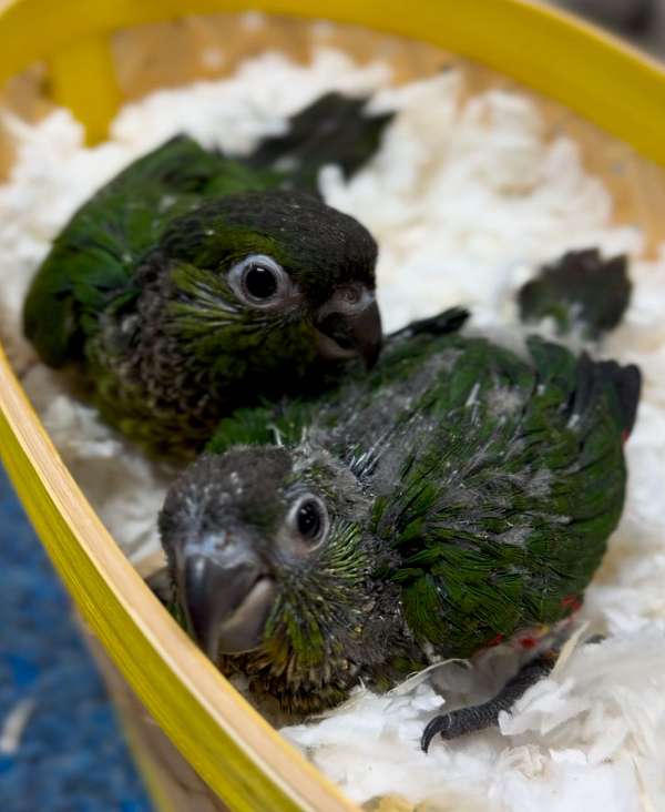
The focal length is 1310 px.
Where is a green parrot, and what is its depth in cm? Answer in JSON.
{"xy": [401, 519], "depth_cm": 25.0}
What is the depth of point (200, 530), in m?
0.22
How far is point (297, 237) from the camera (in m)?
0.26
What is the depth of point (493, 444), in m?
0.26
